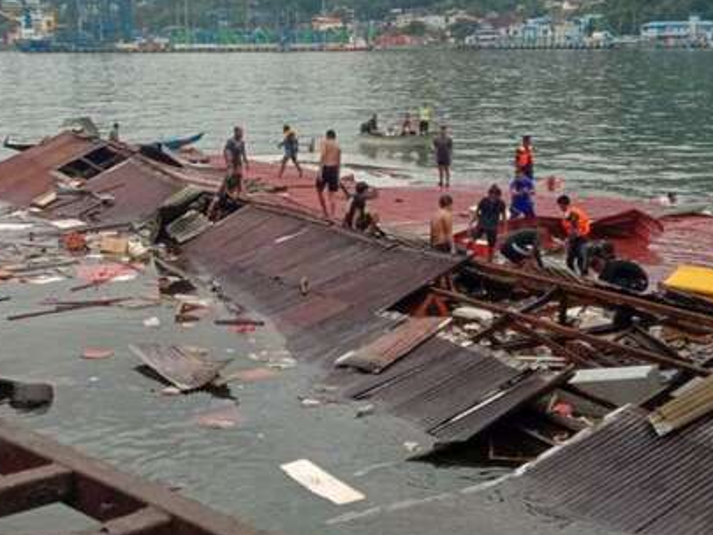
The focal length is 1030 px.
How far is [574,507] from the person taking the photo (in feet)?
33.9

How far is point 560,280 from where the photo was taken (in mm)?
15278

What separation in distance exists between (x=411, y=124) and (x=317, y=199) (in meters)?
20.1

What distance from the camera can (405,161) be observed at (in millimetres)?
46542

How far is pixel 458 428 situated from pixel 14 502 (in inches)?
327

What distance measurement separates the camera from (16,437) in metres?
5.10

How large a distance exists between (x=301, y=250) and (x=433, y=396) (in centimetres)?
713

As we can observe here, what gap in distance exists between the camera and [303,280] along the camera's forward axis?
1838cm

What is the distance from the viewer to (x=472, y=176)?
44.4 m

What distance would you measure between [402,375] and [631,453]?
12.7ft

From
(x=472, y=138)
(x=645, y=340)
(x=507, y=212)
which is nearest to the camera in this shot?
(x=645, y=340)

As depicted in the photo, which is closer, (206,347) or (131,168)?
(206,347)

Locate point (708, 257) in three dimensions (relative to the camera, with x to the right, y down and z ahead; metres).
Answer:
(7.98, -0.23, 24.13)

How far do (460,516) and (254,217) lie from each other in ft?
43.9

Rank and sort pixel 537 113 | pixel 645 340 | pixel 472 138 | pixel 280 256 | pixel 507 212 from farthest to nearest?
pixel 537 113 > pixel 472 138 > pixel 507 212 > pixel 280 256 > pixel 645 340

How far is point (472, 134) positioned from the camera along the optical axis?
2553 inches

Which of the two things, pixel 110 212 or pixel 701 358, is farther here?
pixel 110 212

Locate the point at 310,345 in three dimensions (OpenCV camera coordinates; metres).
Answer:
(-0.72, 1.21, 16.03)

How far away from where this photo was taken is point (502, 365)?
1291 cm

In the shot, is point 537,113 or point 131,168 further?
point 537,113

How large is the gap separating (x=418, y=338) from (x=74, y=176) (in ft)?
68.6

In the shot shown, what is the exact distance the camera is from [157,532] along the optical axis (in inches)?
164

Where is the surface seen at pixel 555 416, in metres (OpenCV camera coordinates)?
(2.32, 1.74, 12.34)
